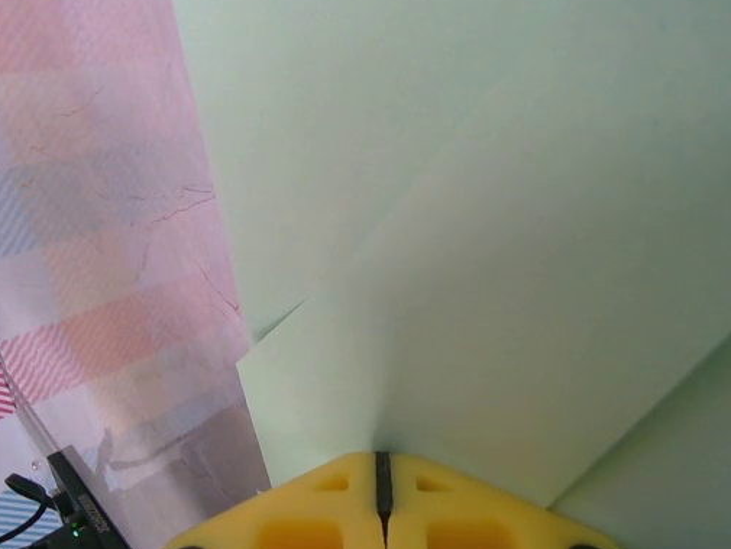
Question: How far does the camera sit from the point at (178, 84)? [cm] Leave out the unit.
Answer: 10.6

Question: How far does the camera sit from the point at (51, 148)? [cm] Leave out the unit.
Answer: 18.3

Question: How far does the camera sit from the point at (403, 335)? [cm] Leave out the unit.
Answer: 7.6

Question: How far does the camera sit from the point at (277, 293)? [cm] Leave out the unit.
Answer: 9.7

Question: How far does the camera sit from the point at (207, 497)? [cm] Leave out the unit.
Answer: 18.4

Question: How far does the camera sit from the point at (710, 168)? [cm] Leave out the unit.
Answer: 4.3

